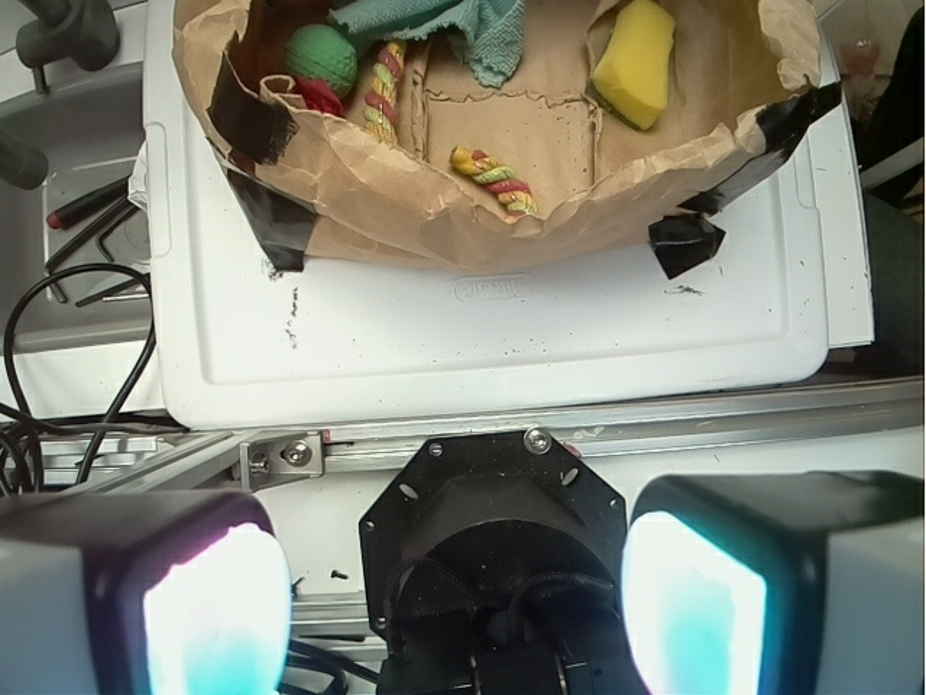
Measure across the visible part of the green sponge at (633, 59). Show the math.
Real size ≈ 4.0 cm
Edge pixels: (607, 47), (669, 76)
Size in the image = √((669 − 607)² + (76 − 47)²) = 68 px
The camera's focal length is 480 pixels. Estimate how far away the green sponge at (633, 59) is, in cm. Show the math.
Distance = focal length × real size / size in the image = 480 × 4.0 / 68 = 28.2 cm
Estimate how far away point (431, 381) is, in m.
0.295
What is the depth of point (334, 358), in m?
0.298
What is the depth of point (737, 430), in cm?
29.2
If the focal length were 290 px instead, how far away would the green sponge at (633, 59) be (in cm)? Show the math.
Distance = focal length × real size / size in the image = 290 × 4.0 / 68 = 17.1 cm
